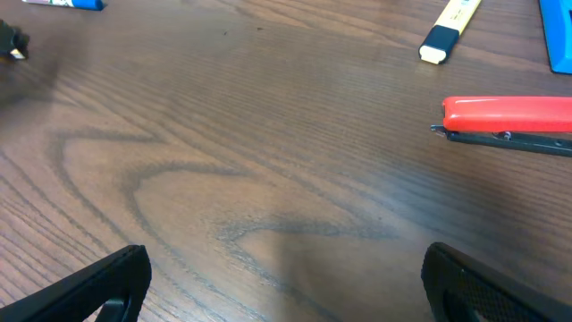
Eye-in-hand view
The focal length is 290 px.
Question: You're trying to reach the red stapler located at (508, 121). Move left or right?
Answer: right

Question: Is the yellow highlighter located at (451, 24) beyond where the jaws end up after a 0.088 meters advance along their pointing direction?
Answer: yes

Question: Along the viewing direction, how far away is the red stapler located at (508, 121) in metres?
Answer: 0.185 meters

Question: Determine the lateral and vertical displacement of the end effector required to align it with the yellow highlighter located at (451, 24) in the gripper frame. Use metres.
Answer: right: 0.151 meters; up: 0.074 meters

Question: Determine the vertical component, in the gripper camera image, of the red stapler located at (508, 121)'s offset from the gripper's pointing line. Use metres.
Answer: up: 0.017 meters

